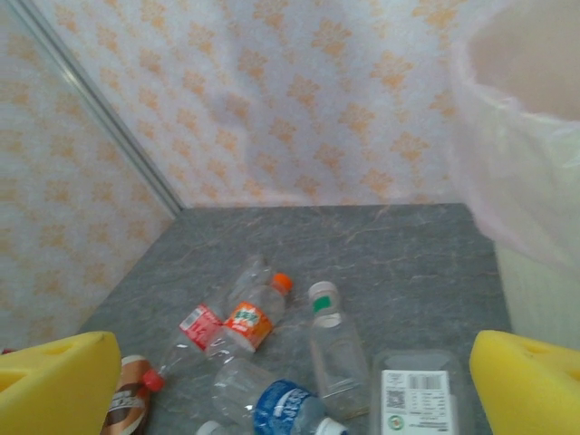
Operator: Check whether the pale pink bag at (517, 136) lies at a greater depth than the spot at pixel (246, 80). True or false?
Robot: False
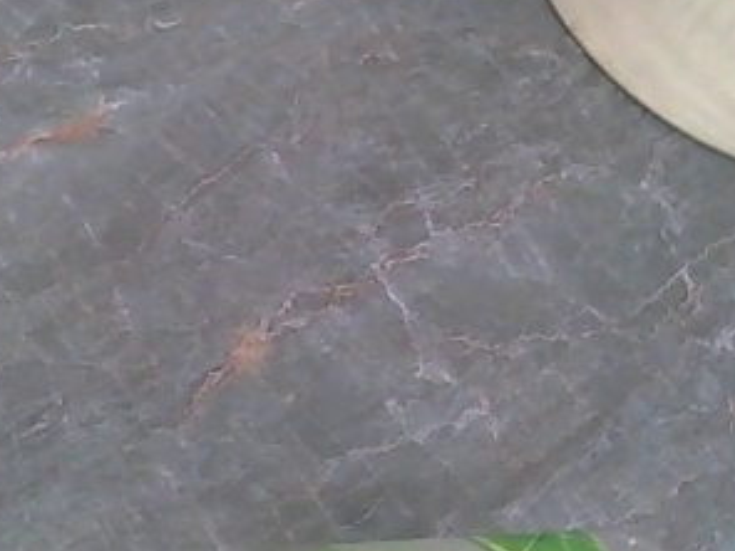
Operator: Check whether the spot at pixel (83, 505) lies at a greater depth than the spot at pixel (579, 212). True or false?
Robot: False
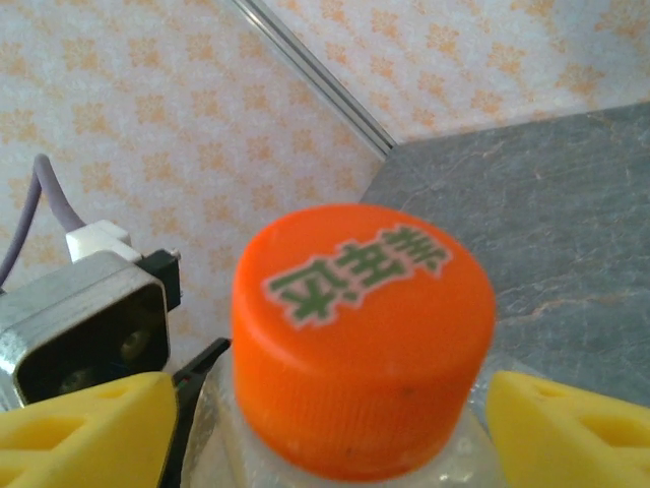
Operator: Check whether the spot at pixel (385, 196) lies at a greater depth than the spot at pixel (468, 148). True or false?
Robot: True
